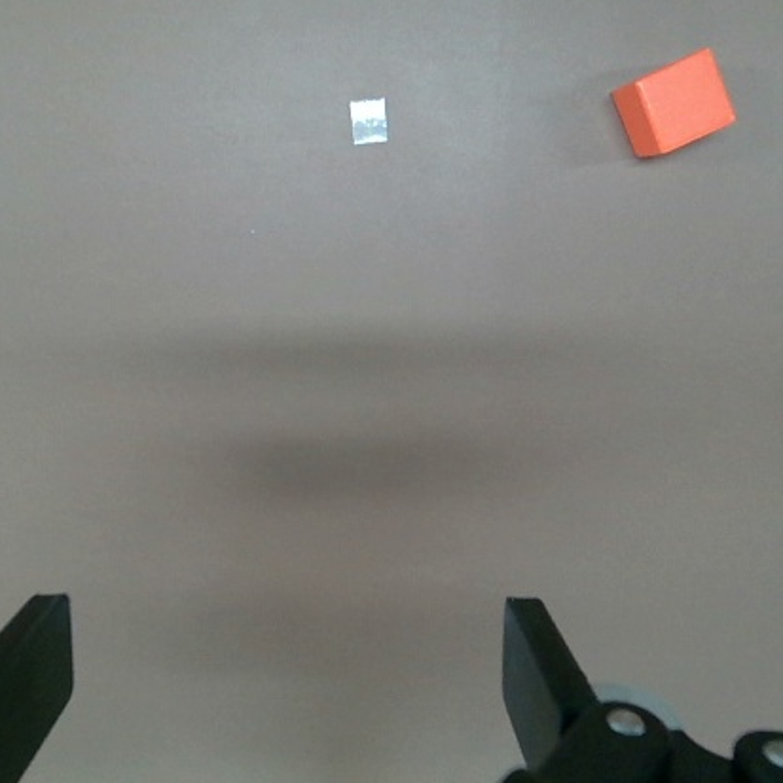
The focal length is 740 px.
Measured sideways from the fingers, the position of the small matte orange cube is 223 mm to the right.
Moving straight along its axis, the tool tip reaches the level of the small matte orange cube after 309 mm.
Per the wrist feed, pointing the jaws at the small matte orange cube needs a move up.
